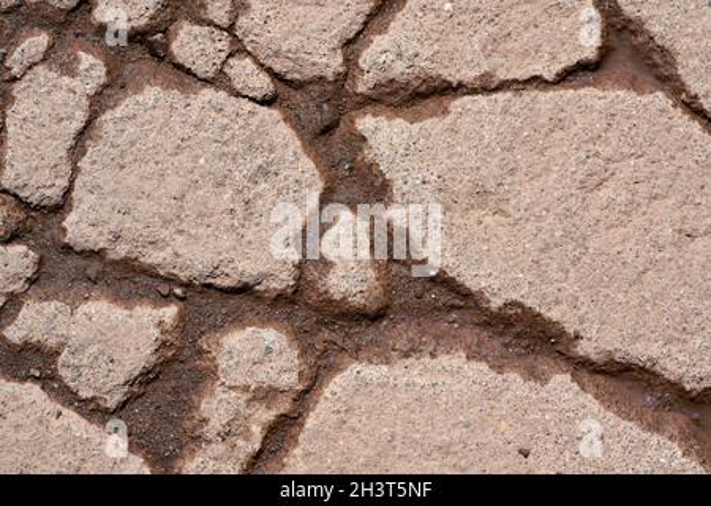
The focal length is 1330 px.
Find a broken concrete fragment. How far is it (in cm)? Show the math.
Pixel: (470, 426)
Edge pixels: (308, 416), (700, 467)
Size in pixels = √((700 - 308)² + (467 - 416)²) = 395 px
Real size ≈ 32.0 cm
Depth = focal length · real size / size in pixels = 1330 · 32.0 / 395 = 107.7 cm
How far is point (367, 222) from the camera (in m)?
1.099
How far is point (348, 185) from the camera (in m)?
1.103
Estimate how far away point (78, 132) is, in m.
1.120
